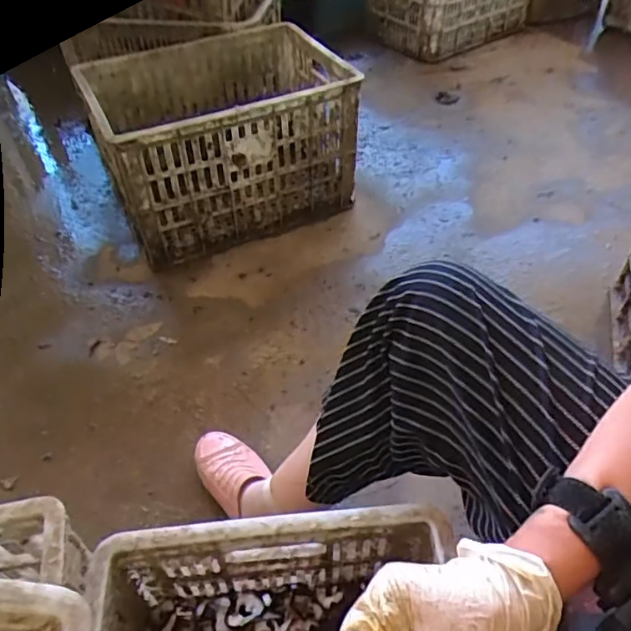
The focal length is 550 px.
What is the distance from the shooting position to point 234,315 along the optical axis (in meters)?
1.061

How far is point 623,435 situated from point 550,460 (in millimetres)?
108

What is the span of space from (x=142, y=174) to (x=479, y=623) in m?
0.923

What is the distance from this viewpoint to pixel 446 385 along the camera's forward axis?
1.582ft

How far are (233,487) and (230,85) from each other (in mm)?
1022

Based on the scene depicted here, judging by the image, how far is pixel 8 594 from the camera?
33.6 centimetres

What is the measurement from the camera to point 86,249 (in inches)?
48.60

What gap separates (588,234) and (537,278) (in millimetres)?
188

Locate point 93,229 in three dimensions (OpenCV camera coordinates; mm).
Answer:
(-520, -203, 1288)

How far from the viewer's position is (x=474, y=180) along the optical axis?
1367 mm

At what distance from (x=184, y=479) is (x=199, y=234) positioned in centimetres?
54.8

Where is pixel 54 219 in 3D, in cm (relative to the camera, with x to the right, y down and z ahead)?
(-61.9, -22.7, 130.3)

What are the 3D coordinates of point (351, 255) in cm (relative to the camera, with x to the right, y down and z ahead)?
(7.9, -13.0, 119.6)

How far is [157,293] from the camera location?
1107 millimetres

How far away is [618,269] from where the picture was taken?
3.676 ft

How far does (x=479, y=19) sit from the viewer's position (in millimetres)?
1893

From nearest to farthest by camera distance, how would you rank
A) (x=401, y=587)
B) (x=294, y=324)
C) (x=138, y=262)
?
1. (x=401, y=587)
2. (x=294, y=324)
3. (x=138, y=262)

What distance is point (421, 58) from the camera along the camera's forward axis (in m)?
2.016

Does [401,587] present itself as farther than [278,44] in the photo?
No

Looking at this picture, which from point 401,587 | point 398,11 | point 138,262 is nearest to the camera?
point 401,587

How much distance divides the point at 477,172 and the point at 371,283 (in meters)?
0.494

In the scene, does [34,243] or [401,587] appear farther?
[34,243]
